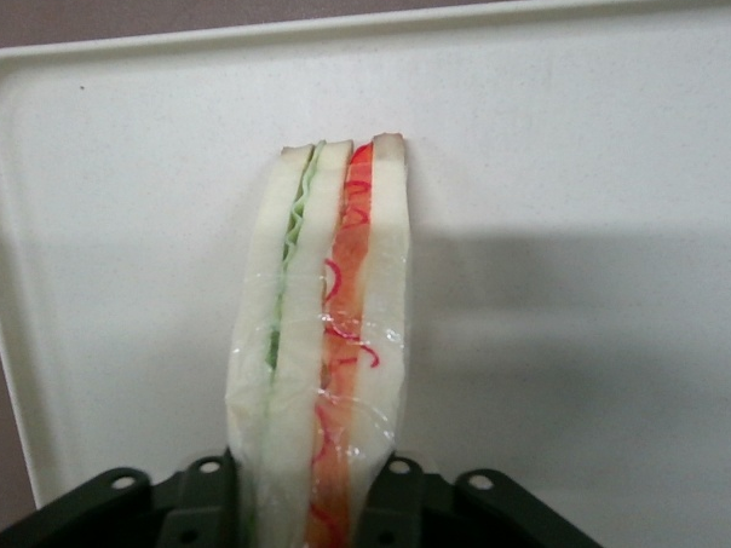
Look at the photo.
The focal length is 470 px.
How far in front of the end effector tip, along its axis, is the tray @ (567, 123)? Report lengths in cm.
Approx. 2.0 centimetres.
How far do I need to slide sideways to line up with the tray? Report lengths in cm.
Right 8.8 centimetres.
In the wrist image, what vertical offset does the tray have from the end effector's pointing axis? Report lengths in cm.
Up 10.5 centimetres.
